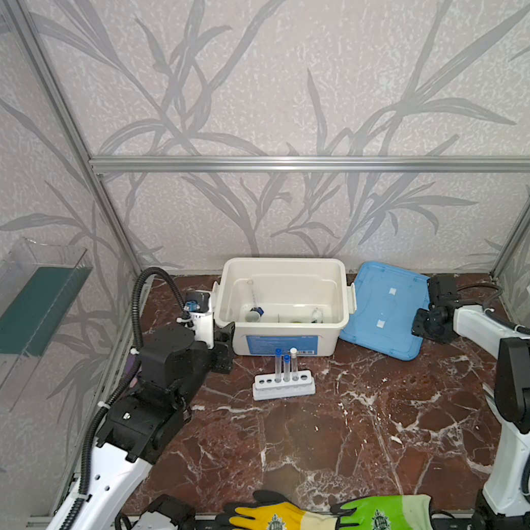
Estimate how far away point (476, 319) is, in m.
0.690
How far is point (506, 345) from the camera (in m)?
0.562
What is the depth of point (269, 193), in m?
1.065
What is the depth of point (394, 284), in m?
1.226
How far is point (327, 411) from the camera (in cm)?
94.1
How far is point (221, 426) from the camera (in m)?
0.919
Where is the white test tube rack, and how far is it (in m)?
(266, 388), 0.946 m
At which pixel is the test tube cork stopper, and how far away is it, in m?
(293, 351), 0.862 m
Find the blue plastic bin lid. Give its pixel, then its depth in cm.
(388, 299), 117.7 cm
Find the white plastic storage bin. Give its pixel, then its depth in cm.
(268, 306), 113.8 cm
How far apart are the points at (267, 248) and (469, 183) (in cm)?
62.6
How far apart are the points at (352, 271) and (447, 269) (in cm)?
33.2
